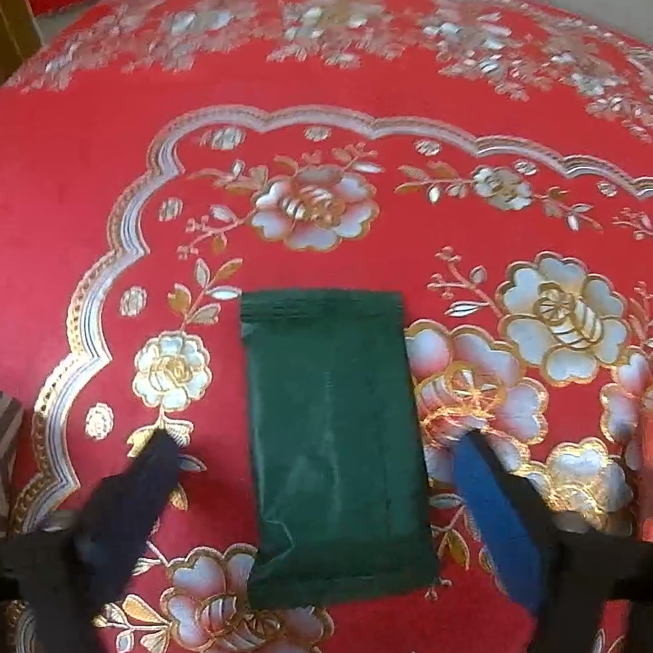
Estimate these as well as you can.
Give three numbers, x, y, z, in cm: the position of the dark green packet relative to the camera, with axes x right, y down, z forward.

(0.5, 3.4, 11.2)

